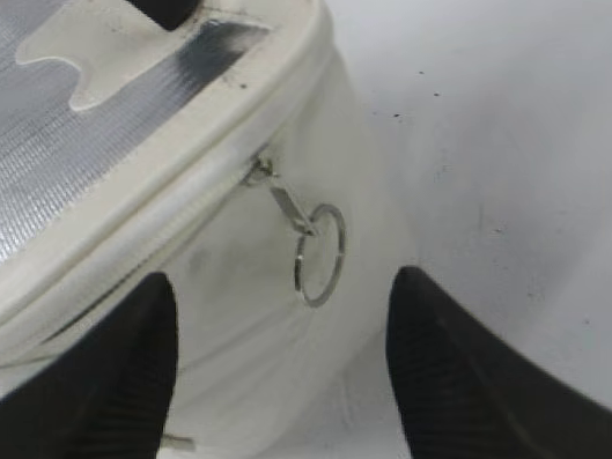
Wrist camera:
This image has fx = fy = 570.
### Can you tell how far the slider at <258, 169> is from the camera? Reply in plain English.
About 15.1 cm from the camera.

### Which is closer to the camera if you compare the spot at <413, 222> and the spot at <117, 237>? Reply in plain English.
Going with the spot at <117, 237>.

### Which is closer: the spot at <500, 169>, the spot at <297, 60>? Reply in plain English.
The spot at <297, 60> is in front.

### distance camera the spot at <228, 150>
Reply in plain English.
I'd estimate 13.8 cm.

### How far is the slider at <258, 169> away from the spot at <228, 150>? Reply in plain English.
I'd say 1.5 cm.

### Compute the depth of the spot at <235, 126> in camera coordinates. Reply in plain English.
It's roughly 13.9 cm from the lens.

